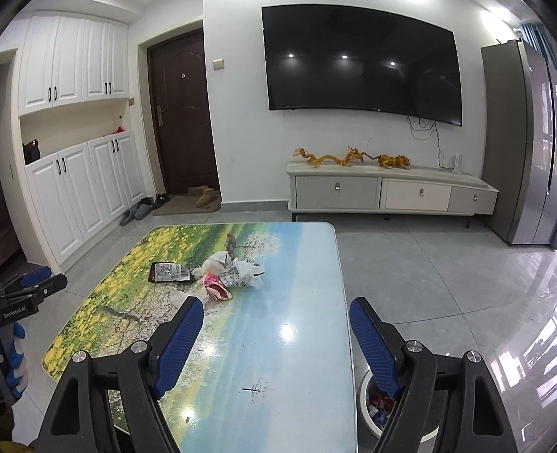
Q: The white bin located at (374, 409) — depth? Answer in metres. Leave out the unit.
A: 0.40
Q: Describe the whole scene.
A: A table with a colourful painted-looking top stands in a bright room with a grey tiled floor, and some crumpled wrappers and a flat packet lie on it. Behind it are a brown door, a big wall-mounted screen and a low console with a golden dragon-like ornament, while white cupboards line the left side. Black and blue gripper arms reach in from the bottom of the view, and a round bin sits on the floor to the right of the table.
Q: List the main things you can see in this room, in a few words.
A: Table, crumpled wrappers, bin, television, cabinets, door, shoes
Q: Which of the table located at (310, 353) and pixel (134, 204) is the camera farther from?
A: pixel (134, 204)
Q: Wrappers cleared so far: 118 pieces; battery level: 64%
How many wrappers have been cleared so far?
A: So far, 118 pieces have been cleared.
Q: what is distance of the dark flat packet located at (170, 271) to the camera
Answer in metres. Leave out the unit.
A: 0.44
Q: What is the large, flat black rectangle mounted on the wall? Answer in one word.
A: Television
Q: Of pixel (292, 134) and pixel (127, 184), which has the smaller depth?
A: pixel (292, 134)
